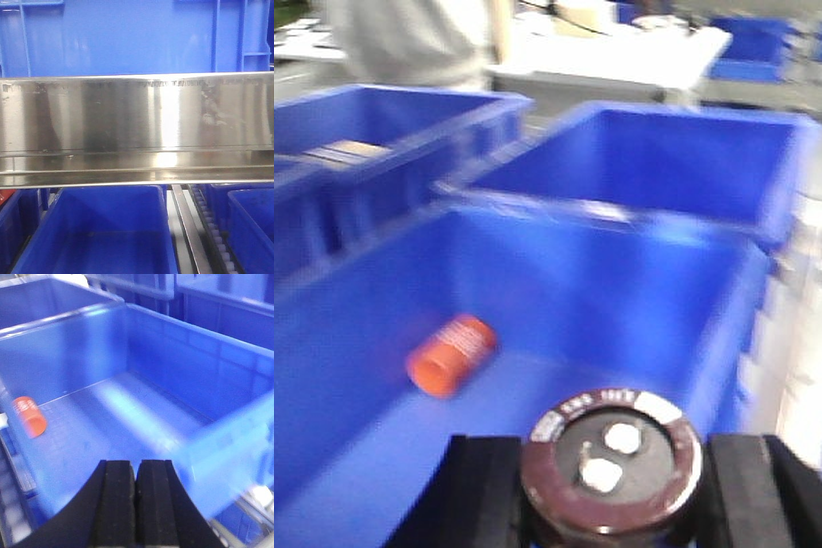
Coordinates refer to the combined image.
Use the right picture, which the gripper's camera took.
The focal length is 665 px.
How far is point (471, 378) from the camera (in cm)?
63.9
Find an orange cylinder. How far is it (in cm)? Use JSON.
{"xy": [453, 351], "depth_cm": 62.7}
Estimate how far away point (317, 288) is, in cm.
49.8
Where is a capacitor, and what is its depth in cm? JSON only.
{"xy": [610, 518], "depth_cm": 9.0}
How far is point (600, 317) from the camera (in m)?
0.652
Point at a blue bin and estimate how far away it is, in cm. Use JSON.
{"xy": [626, 289], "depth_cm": 63.1}
